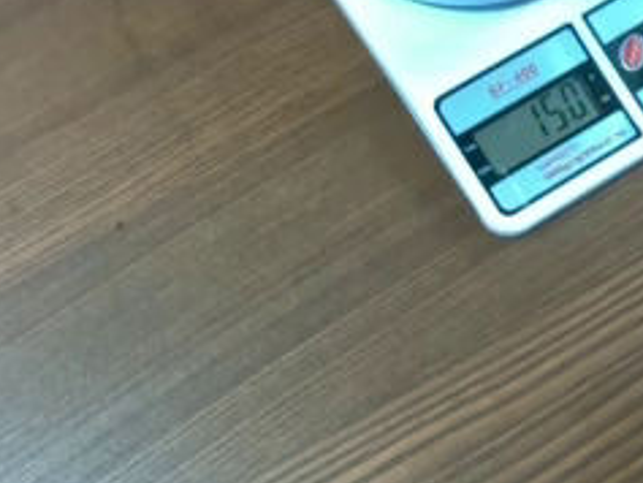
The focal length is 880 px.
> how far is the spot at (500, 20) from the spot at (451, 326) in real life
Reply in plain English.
The Euclidean distance from the spot at (451, 326) to the spot at (500, 20) measures 4.9 in.
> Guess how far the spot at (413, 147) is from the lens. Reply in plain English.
The camera's distance to the spot at (413, 147) comes out to 14.5 in.
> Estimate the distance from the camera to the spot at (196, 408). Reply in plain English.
From the viewpoint of this photo, the spot at (196, 408) is 13.8 in away.
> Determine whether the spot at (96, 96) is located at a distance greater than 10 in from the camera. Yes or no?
Yes
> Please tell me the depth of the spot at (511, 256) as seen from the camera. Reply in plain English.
In camera coordinates, the spot at (511, 256) has a depth of 13.8 in.
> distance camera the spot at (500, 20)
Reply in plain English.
From the viewpoint of this photo, the spot at (500, 20) is 14.0 in away.
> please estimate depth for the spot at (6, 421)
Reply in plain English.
The camera's distance to the spot at (6, 421) comes out to 14.2 in.
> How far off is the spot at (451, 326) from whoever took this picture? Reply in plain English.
Along the camera's viewing axis, the spot at (451, 326) is 13.6 in out.
